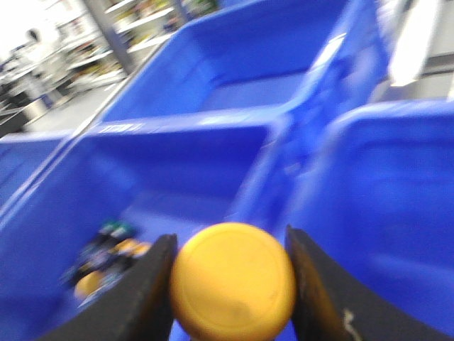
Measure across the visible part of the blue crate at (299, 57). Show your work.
True span ≈ 44.3 cm
Opposite edges: (149, 62), (386, 62)
Apparent span = 386 - 149 = 237 px
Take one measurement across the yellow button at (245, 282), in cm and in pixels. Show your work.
True span ≈ 3.5 cm
Opposite edges: (171, 282), (294, 282)
Apparent span = 294 - 171 = 123 px
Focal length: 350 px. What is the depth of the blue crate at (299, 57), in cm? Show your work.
Depth = focal length × true span / apparent span = 350 × 44.3 / 237 = 65.4 cm
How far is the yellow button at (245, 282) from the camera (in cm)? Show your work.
Depth = focal length × true span / apparent span = 350 × 3.5 / 123 = 10.0 cm
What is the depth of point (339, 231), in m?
0.305
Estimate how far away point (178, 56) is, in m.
0.761
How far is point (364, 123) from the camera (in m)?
0.302
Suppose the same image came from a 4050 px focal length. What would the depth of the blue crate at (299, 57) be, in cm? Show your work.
Depth = focal length × true span / apparent span = 4050 × 44.3 / 237 = 757.0 cm
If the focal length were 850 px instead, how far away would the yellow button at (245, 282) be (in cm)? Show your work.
Depth = focal length × true span / apparent span = 850 × 3.5 / 123 = 24.2 cm
